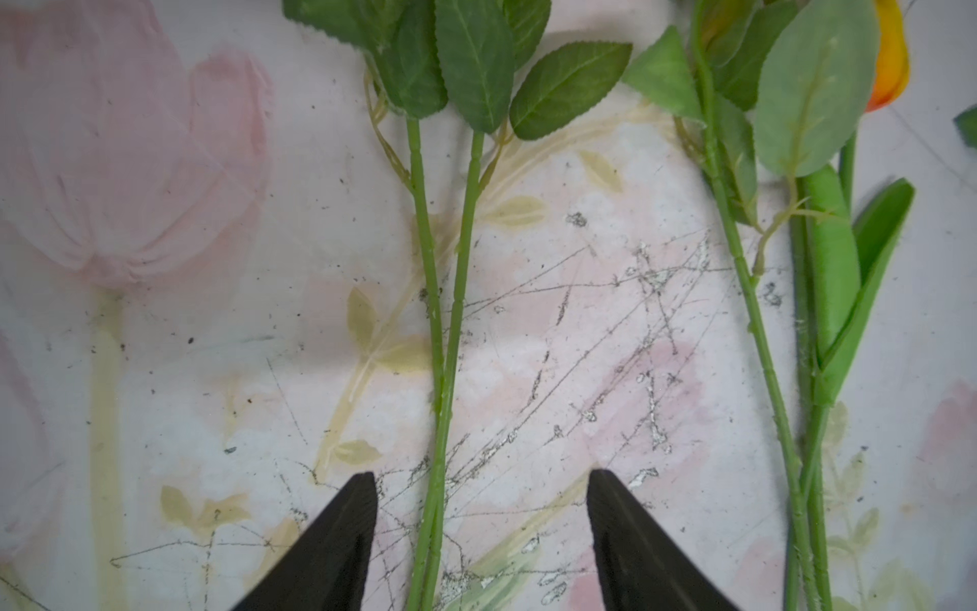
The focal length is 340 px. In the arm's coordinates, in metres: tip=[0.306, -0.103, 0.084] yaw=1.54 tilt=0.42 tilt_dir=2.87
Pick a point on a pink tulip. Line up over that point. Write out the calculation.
Pink tulip: pixel (134, 145)
Where the gripper would land: (466, 401)
Offset right in the picture ≈ -0.132 m
Offset up in the picture ≈ 0.106 m
Picture right, in the arm's axes = (cos(yaw), sin(yaw)) = (cos(1.54), sin(1.54)) = (0.031, 1.000)
Picture up, in the arm's axes = (-sin(yaw), cos(yaw)) = (-1.000, 0.031)
Move = offset right × picture right + offset up × picture up = -0.132 × (0.031, 1.000) + 0.106 × (-1.000, 0.031) = (-0.110, -0.129) m
Goal = tip + move = (0.306, -0.103) + (-0.110, -0.129) = (0.196, -0.232) m
Length of the move = √((-0.110)² + (-0.129)²) = 0.170 m
Already lined up (within 0.02 m)? 0.170 ≥ 0.02, so no
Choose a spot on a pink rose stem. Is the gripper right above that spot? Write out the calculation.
Pink rose stem: pixel (107, 325)
Where the gripper would land: (466, 401)
Offset right in the picture ≈ -0.150 m
Offset up in the picture ≈ 0.037 m
Picture right, in the arm's axes = (cos(yaw), sin(yaw)) = (cos(1.54), sin(1.54)) = (0.031, 1.000)
Picture up, in the arm's axes = (-sin(yaw), cos(yaw)) = (-1.000, 0.031)
Move = offset right × picture right + offset up × picture up = -0.150 × (0.031, 1.000) + 0.037 × (-1.000, 0.031) = (-0.042, -0.149) m
Goal = tip + move = (0.306, -0.103) + (-0.042, -0.149) = (0.264, -0.252) m
Length of the move = √((-0.042)² + (-0.149)²) = 0.155 m
Lined up (within 0.02 m)? 0.155 ≥ 0.02, so no
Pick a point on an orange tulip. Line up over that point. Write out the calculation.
Orange tulip: pixel (883, 87)
Where the gripper would land: (466, 401)
Offset right in the picture ≈ 0.166 m
Offset up in the picture ≈ 0.125 m
Picture right, in the arm's axes = (cos(yaw), sin(yaw)) = (cos(1.54), sin(1.54)) = (0.031, 1.000)
Picture up, in the arm's axes = (-sin(yaw), cos(yaw)) = (-1.000, 0.031)
Move = offset right × picture right + offset up × picture up = 0.166 × (0.031, 1.000) + 0.125 × (-1.000, 0.031) = (-0.120, 0.170) m
Goal = tip + move = (0.306, -0.103) + (-0.120, 0.170) = (0.186, 0.067) m
Length of the move = √((-0.120)² + 0.170²) = 0.208 m
Already lined up (within 0.02 m)? 0.208 ≥ 0.02, so no
